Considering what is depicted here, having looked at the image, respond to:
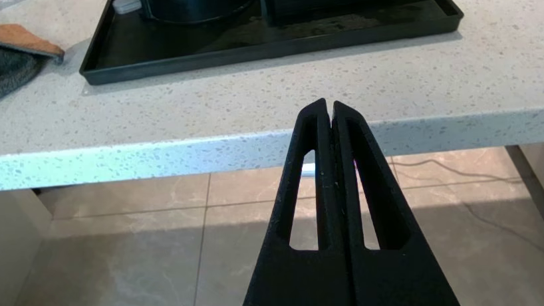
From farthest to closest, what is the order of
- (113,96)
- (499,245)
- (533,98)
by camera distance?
(499,245) > (113,96) > (533,98)

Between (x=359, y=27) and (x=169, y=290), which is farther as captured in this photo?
(x=169, y=290)

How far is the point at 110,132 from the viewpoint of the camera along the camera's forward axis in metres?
0.35

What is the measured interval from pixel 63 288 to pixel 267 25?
1140 mm

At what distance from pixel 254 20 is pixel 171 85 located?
4.87 inches

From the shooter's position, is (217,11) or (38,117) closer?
(38,117)

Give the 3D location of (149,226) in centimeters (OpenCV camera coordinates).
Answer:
(-38.2, 22.8, 137.6)

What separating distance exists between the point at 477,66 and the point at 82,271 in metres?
1.26

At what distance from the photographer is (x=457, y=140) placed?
338 mm

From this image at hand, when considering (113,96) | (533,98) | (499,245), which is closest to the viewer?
(533,98)

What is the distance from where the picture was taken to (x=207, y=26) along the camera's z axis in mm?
455

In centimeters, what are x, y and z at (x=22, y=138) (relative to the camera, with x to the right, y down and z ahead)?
(-20.6, -1.3, 36.5)

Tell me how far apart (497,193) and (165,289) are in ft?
3.29

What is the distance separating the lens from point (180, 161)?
0.35 metres

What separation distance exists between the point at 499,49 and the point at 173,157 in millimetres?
300

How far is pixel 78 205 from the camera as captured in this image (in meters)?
1.46

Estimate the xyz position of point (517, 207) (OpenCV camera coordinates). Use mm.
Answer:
(714, 157, 1219)

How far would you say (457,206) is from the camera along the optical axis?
125.0 centimetres

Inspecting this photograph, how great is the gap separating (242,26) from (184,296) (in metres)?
0.95

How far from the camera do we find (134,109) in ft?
1.23

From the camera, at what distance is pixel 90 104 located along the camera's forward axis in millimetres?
386

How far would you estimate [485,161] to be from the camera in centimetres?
132.9

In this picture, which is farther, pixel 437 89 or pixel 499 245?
pixel 499 245
